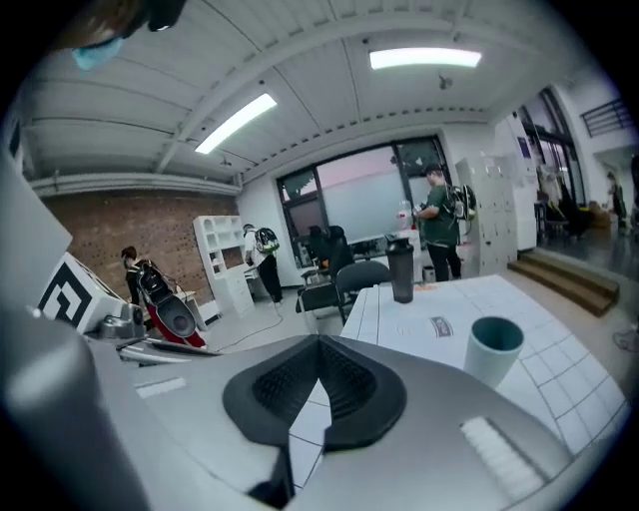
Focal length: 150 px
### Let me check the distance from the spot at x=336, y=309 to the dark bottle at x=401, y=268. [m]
It's about 1.732 metres.

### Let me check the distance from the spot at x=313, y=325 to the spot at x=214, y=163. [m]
It's about 3.233 metres.

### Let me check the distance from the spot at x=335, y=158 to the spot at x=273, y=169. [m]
It's about 1.315 metres.

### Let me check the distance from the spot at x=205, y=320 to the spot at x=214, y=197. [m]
It's about 2.489 metres.

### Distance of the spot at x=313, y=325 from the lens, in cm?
Looks like 177.5 centimetres.

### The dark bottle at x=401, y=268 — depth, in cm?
44.4 centimetres.

